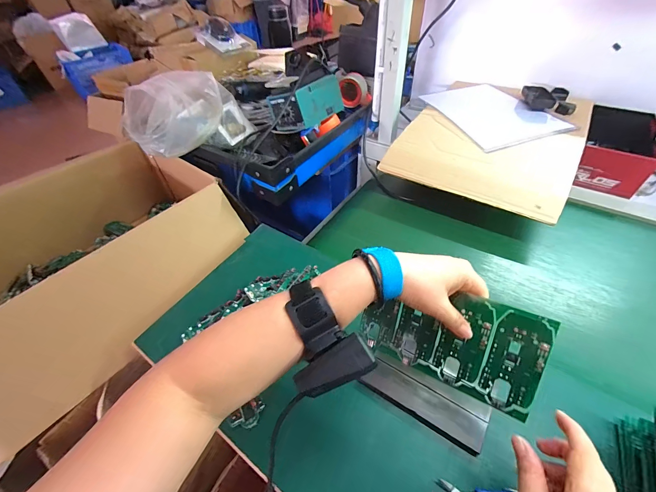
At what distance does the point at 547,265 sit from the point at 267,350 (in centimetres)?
51.4

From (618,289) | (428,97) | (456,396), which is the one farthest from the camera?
(428,97)

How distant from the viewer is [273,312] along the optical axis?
26.2 cm

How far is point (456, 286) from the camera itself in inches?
11.42

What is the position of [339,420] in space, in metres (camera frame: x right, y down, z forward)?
(0.014, 0.218, 0.364)

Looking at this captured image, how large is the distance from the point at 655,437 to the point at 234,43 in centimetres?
118.9

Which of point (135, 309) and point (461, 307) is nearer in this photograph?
point (461, 307)

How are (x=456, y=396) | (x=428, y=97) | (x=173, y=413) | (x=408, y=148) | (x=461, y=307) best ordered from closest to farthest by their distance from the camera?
(x=173, y=413), (x=461, y=307), (x=456, y=396), (x=408, y=148), (x=428, y=97)

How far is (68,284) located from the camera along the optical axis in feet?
1.482

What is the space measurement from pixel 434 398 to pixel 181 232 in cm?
50.4

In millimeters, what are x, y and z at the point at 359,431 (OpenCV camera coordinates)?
(39, 227, 360)

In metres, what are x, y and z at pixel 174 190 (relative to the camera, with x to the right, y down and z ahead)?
(-0.466, -0.168, 0.891)

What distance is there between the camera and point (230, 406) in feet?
0.820

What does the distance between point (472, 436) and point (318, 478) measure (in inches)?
7.23

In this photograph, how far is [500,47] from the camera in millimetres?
765

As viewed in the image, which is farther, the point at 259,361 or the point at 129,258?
the point at 129,258

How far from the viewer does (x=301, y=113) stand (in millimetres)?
674

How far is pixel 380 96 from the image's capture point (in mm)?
735

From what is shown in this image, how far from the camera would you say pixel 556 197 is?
0.510 meters

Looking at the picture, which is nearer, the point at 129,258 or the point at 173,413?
the point at 173,413

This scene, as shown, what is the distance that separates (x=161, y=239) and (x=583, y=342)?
693mm

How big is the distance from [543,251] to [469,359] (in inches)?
13.95

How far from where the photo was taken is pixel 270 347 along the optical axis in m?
0.254
